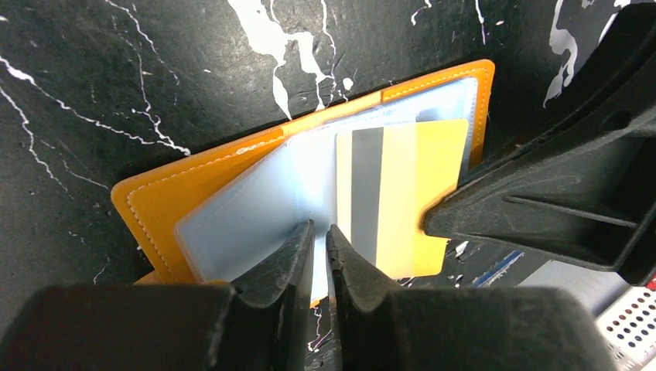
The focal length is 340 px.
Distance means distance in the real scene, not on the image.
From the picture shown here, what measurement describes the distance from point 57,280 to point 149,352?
110 mm

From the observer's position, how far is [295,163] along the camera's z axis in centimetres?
12.9

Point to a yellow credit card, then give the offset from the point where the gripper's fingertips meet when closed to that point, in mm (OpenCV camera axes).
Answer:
(436, 154), offset (51, -32, -6)

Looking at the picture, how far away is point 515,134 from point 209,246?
7.03 inches

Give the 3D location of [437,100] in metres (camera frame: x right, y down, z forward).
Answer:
(0.049, -0.037, 0.140)

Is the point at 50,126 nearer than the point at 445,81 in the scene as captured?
Yes

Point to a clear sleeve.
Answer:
[254,209]

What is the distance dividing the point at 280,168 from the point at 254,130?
18mm

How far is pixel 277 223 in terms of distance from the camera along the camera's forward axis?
5.45 inches

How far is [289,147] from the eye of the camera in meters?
0.125

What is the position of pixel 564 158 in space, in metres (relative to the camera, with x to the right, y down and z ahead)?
(0.093, -0.012, 0.127)

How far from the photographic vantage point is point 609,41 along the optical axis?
135 mm

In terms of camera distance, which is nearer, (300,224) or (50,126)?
(50,126)

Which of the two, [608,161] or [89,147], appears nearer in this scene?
[89,147]

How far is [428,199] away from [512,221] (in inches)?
1.48

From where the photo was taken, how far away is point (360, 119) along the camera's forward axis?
13.1cm

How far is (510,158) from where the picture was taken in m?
0.142

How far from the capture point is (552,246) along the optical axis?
0.487ft

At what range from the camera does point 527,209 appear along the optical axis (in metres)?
0.144
